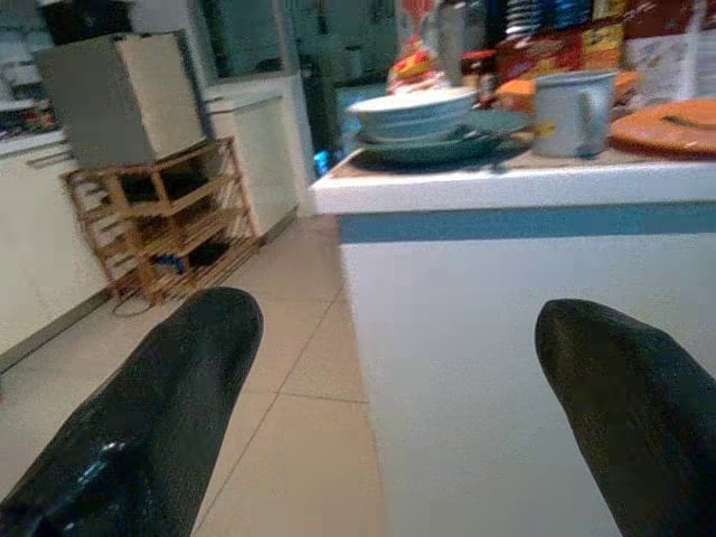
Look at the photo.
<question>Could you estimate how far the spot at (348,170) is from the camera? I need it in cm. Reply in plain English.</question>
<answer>54.3 cm or so.</answer>
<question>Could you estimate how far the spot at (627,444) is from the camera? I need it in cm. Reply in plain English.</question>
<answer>7.2 cm or so.</answer>
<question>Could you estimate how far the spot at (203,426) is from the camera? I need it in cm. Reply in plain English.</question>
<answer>7.4 cm or so.</answer>
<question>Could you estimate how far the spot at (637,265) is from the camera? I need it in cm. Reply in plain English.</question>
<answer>47.1 cm or so.</answer>
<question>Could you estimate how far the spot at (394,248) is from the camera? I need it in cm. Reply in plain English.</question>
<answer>53.5 cm or so.</answer>
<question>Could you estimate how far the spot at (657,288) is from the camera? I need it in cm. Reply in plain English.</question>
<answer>47.7 cm or so.</answer>
